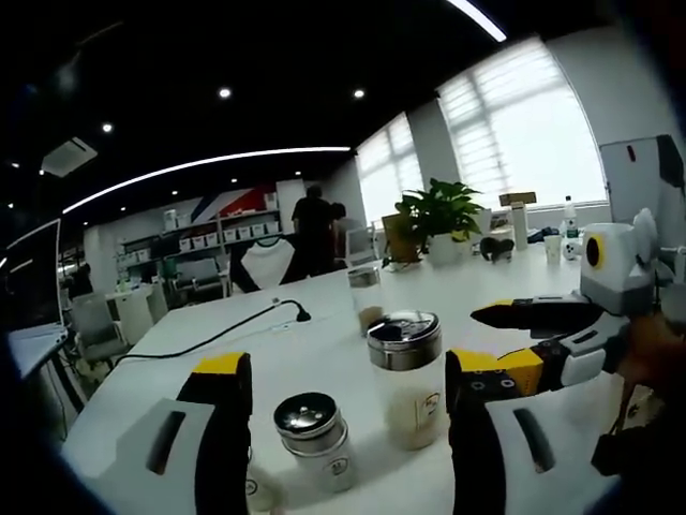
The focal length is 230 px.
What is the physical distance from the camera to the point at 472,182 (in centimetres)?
225.8

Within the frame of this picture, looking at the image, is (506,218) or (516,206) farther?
(506,218)

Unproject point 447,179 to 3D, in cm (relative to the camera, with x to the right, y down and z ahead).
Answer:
(121.7, -94.5, 253.0)

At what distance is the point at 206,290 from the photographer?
3.64 m

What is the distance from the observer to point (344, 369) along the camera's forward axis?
301 mm

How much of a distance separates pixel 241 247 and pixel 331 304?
2.702 feet

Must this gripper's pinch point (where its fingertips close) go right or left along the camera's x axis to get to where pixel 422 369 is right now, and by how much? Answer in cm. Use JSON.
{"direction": "right", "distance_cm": 5.1}

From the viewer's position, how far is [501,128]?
1.71 m

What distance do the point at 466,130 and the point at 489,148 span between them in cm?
37.4

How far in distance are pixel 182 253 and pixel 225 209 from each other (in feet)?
4.71

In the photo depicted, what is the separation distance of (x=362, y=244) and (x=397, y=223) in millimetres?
1597

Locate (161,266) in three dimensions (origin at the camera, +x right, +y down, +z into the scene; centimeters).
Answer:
(-307.3, 18.3, 271.4)

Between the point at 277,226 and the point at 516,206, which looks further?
the point at 277,226

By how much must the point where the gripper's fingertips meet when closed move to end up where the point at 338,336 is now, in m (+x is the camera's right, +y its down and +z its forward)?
(-0.021, 0.107, 0.296)

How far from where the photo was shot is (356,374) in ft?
0.93

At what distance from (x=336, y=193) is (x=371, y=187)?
149.3 centimetres

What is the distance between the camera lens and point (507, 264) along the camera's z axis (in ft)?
2.19

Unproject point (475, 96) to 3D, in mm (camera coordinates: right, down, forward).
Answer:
(1433, -1823, 1805)

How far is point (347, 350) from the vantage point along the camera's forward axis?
358mm

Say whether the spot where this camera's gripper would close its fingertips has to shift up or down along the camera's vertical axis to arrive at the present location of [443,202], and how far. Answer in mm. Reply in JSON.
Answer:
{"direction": "up", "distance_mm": 268}

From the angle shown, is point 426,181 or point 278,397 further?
point 426,181

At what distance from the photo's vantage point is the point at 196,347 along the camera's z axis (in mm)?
383

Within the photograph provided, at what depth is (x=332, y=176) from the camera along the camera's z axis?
209.08 inches

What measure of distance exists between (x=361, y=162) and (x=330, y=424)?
14.874ft

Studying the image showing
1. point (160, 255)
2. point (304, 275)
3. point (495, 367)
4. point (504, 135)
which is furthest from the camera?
point (160, 255)

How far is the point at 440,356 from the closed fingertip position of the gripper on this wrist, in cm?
7.2

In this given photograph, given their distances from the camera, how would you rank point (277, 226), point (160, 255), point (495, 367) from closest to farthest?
point (495, 367) < point (160, 255) < point (277, 226)
